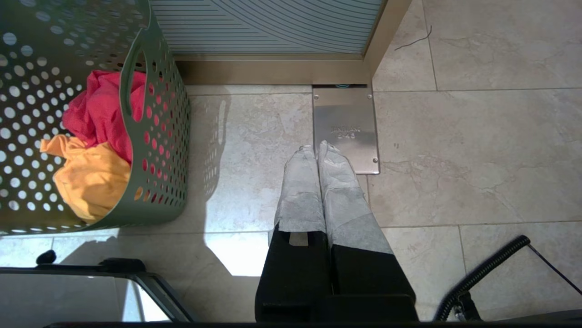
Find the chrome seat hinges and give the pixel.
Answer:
I can't find the chrome seat hinges in this picture.
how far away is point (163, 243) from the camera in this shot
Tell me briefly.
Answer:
Point (163, 243) sits about 0.655m away.
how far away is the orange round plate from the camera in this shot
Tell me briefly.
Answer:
I can't answer that: there isn't an orange round plate in the photo.
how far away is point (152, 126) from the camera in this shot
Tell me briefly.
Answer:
It's roughly 0.470m from the lens.
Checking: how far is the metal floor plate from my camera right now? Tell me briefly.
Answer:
The metal floor plate sits about 0.717m away.
